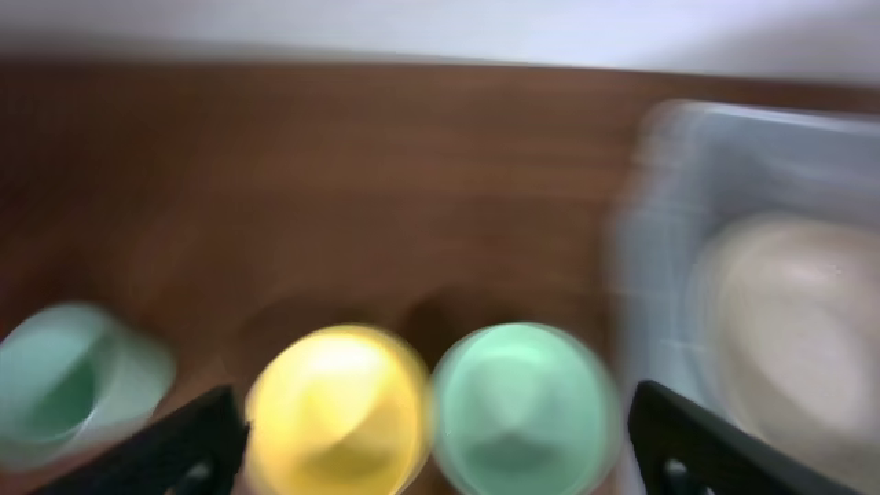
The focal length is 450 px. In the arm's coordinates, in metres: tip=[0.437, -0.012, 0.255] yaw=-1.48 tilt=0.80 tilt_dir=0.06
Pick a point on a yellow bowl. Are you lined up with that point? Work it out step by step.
Yellow bowl: pixel (337, 407)
Where the gripper would land if lowered vertically: (428, 409)
Gap right in the image ~ -0.069 m
Gap up in the image ~ 0.001 m
Image right, in the arm's axes = (cos(yaw), sin(yaw)) = (cos(-1.48), sin(-1.48)) = (0.091, -0.996)
Image up, in the arm's axes = (-sin(yaw), cos(yaw)) = (0.996, 0.091)
Move = gap right * image right + gap up * image up = -0.069 * (0.091, -0.996) + 0.001 * (0.996, 0.091) = (-0.005, 0.069) m
New position = tip + move = (0.437, -0.012) + (-0.005, 0.069) = (0.432, 0.057) m
Length of the move = sqrt((-0.005)**2 + 0.069**2) = 0.069 m
Lined up (within 0.02 m)? 0.069 >= 0.02, so no
